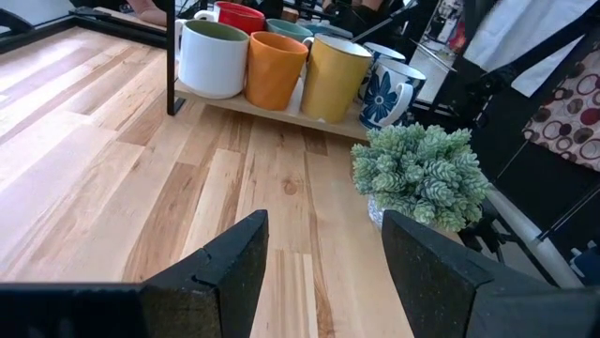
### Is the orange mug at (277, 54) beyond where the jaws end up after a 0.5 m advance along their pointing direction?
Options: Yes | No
No

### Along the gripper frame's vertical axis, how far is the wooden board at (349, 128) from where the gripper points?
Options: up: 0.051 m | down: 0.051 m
down: 0.051 m

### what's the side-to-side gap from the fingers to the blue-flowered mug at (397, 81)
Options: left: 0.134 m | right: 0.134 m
right: 0.134 m

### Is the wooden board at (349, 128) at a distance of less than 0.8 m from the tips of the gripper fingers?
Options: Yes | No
Yes

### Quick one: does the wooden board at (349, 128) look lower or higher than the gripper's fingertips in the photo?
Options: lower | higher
higher

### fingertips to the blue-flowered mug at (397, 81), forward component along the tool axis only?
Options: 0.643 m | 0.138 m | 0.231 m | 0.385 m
0.385 m

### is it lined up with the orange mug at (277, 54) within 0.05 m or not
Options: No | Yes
No

